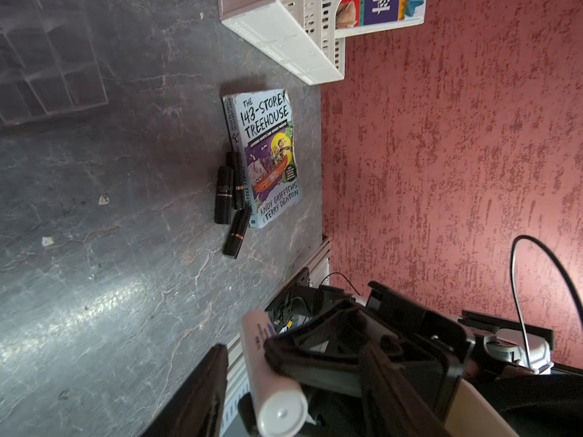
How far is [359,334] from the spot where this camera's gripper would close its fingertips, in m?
0.06

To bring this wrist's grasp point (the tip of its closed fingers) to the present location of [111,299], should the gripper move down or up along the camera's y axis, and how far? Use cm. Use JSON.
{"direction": "down", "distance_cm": 2.0}

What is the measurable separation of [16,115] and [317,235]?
643 mm

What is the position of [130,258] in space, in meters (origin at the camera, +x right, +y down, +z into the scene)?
(-0.158, 0.037, 0.244)

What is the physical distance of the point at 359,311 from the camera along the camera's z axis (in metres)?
0.15

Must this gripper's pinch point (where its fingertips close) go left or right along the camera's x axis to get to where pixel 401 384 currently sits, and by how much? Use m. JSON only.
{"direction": "right", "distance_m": 0.031}

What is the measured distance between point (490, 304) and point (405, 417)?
2.773ft

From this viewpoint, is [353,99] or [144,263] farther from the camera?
[353,99]

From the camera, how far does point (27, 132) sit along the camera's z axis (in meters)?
0.17

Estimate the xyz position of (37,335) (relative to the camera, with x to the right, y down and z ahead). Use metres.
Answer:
(-0.189, 0.082, 0.185)

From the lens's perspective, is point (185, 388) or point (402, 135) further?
point (402, 135)

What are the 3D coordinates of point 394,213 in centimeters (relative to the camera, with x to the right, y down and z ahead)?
(31.5, -1.5, 74.5)

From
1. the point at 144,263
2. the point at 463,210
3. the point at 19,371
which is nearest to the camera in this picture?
the point at 19,371

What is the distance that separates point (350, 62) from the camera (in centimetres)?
70.4

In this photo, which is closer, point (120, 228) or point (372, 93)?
point (120, 228)

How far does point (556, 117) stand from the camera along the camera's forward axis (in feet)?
1.80

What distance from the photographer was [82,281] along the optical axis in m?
0.21

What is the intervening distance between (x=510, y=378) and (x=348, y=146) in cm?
67.1

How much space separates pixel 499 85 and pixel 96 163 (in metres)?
0.80

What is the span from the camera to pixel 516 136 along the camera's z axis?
585 mm

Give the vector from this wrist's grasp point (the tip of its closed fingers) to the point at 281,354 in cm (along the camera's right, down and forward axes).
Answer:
(-0.5, 0.0, 0.1)

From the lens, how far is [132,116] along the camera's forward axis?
0.24 metres

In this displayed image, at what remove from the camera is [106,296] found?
0.23m

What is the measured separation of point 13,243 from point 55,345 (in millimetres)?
82

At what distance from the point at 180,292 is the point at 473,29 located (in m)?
0.81

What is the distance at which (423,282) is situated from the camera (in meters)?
0.75

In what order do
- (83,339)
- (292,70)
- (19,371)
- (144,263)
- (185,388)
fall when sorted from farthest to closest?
(292,70) → (144,263) → (83,339) → (19,371) → (185,388)
